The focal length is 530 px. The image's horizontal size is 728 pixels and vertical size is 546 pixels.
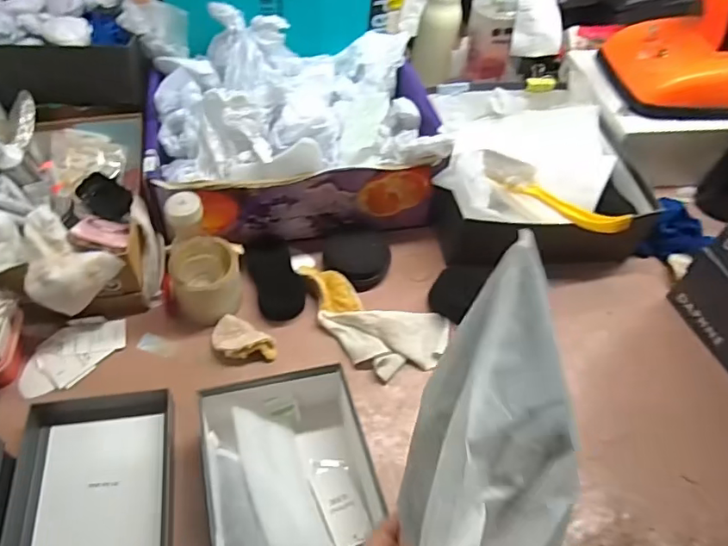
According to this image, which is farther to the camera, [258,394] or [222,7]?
[222,7]

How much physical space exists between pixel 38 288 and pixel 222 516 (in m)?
0.328

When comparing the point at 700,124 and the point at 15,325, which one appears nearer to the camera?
the point at 15,325

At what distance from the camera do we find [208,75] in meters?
0.766

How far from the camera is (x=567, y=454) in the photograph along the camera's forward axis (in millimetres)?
330

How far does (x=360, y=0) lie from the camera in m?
0.793

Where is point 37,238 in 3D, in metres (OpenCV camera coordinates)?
(-0.377, -0.039, 0.552)

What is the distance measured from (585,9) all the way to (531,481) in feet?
3.673

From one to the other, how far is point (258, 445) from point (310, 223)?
0.333 metres

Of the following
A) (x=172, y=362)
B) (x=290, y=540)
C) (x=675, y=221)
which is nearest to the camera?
(x=290, y=540)

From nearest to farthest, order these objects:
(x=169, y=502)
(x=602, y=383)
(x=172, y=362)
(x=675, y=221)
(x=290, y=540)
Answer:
(x=290, y=540), (x=169, y=502), (x=172, y=362), (x=602, y=383), (x=675, y=221)

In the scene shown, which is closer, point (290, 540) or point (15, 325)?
point (290, 540)

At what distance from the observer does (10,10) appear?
0.730 meters

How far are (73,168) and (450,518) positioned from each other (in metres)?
0.752

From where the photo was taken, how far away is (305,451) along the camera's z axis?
1.935 ft

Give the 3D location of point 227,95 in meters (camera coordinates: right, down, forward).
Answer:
(-0.177, -0.226, 0.647)

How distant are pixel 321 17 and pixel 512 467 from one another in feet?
2.271

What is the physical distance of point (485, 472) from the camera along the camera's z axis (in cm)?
30.8

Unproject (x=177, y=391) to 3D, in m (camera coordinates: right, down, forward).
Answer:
(-0.223, 0.140, 0.598)

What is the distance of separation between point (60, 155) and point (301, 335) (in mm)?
479

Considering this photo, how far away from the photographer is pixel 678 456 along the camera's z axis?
65.9 centimetres

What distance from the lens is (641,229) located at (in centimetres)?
79.9

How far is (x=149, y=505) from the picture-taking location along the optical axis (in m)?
0.539
